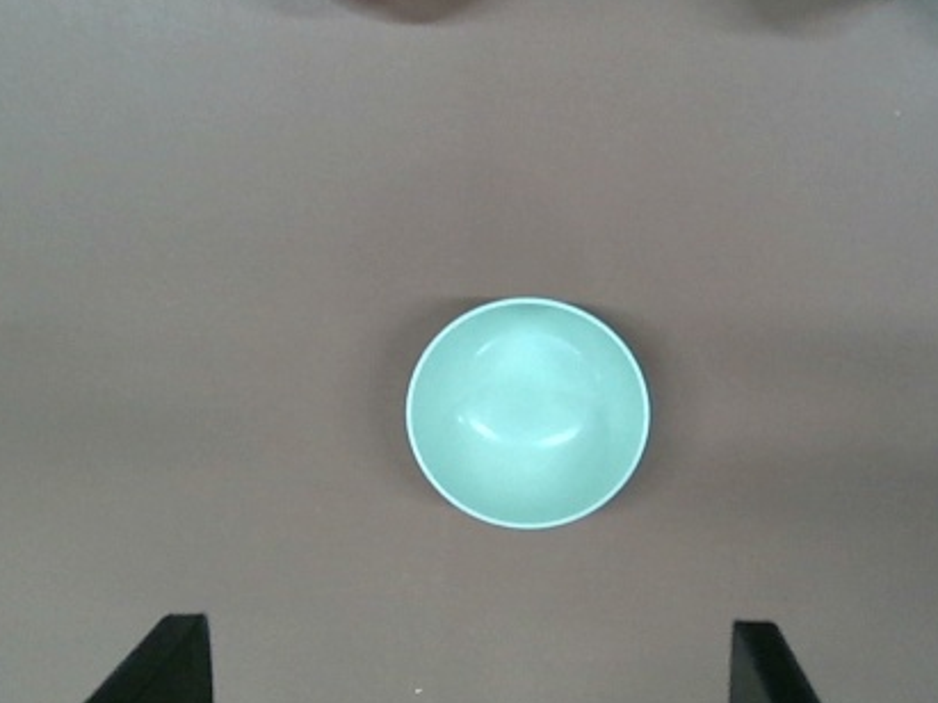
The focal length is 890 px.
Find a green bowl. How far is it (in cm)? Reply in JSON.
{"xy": [528, 396], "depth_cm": 53.0}
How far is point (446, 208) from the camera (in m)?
0.513
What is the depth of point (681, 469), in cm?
54.5
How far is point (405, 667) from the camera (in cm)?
57.8
